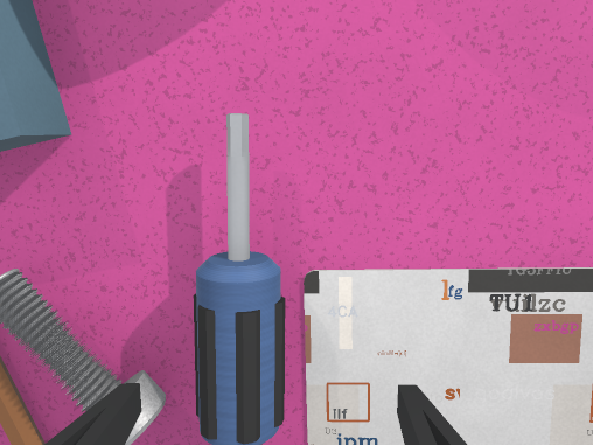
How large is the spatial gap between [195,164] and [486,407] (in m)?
0.10

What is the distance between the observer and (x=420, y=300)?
130 mm

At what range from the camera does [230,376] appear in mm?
115

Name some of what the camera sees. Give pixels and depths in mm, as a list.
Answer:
- bolt [62,347]: 125 mm
- card [466,355]: 132 mm
- screwdriver [239,324]: 112 mm

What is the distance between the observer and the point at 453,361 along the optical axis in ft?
0.43

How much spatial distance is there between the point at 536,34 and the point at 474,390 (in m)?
0.10

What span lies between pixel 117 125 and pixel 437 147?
84 mm

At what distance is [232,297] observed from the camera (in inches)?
4.39

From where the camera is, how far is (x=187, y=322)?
13.7cm

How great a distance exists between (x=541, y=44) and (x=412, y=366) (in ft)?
0.30

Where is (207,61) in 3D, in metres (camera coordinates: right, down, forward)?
(-0.023, -0.041, 0.123)

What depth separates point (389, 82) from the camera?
12.1 cm

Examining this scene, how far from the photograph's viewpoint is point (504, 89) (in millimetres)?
119

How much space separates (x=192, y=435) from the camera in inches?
5.64

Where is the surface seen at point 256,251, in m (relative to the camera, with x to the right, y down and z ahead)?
(-0.011, 0.008, 0.132)
